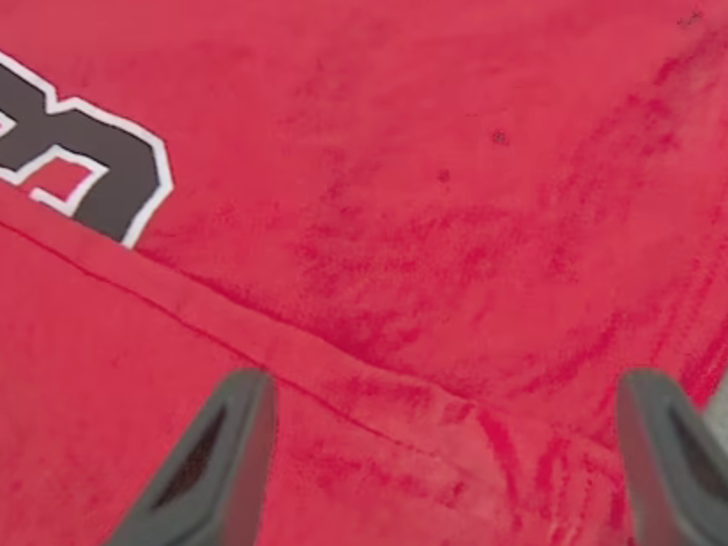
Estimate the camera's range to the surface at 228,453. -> about 92 mm
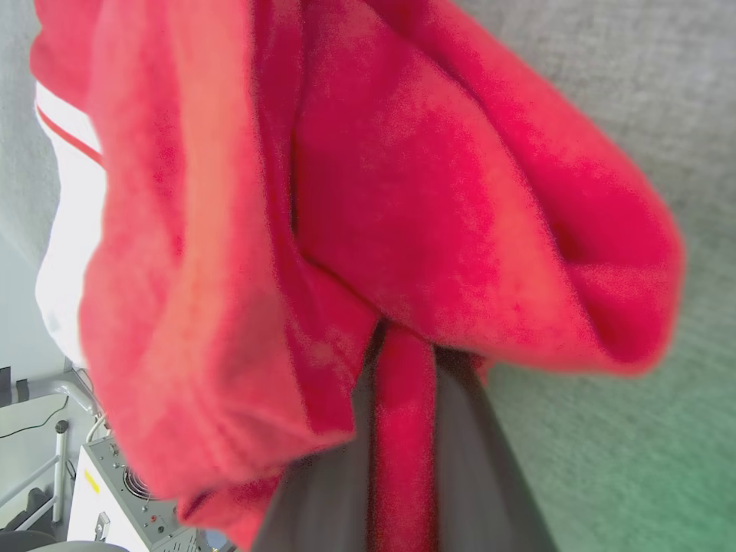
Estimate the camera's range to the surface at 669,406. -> about 58 mm
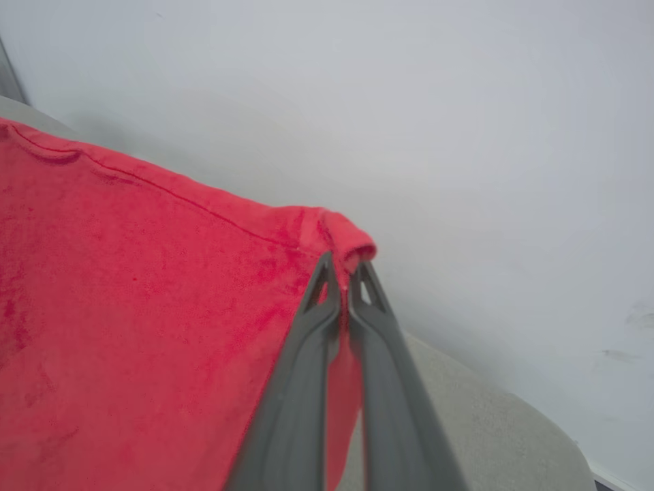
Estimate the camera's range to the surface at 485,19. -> about 327 mm
